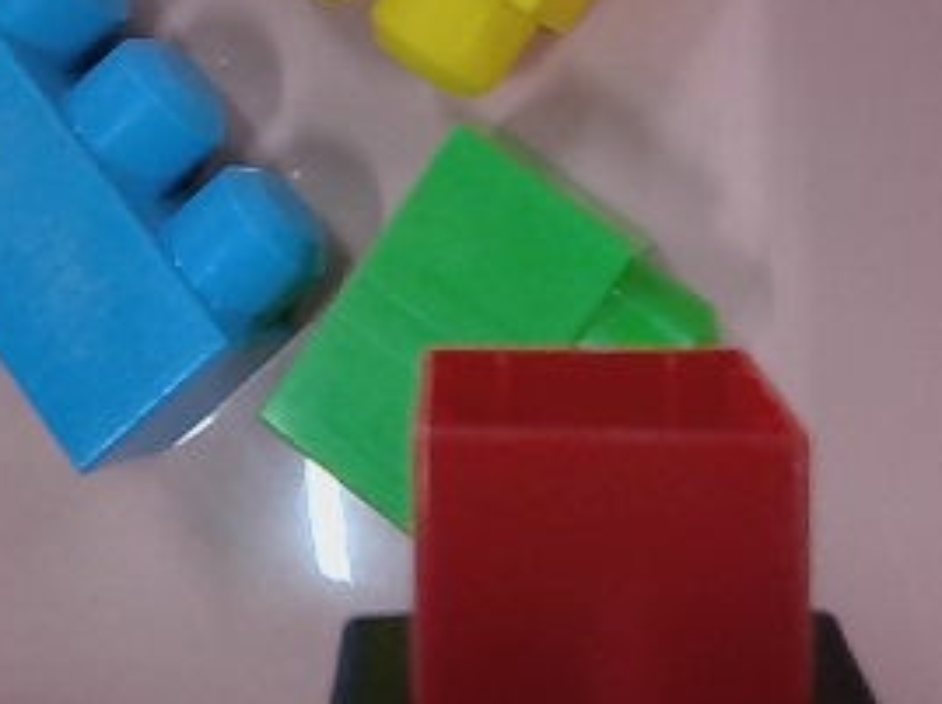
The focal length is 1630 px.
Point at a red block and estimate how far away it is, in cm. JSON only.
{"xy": [614, 600], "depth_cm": 13.1}
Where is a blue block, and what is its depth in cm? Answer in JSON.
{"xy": [29, 145], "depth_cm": 29.2}
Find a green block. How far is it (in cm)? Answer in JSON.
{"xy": [488, 257], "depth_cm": 27.3}
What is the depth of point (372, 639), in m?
0.153
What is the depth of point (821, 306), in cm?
29.1
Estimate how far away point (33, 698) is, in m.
0.326
